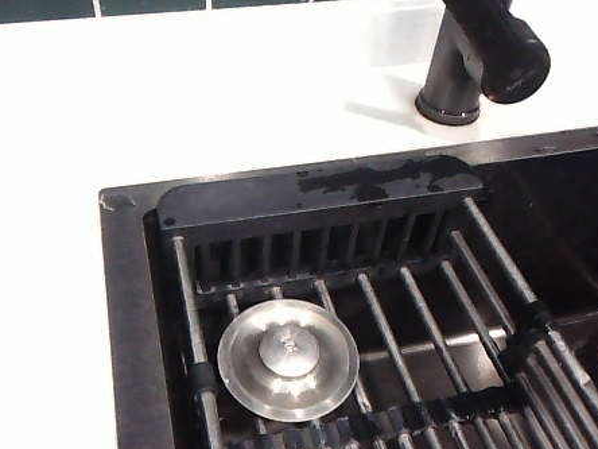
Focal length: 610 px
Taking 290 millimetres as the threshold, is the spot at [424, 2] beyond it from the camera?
yes
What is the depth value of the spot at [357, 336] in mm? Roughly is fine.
Close to 410 millimetres.
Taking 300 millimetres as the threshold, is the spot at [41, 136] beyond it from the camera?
yes
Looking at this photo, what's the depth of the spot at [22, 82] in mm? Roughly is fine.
It's about 435 millimetres away.
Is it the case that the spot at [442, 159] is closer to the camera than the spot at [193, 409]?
no
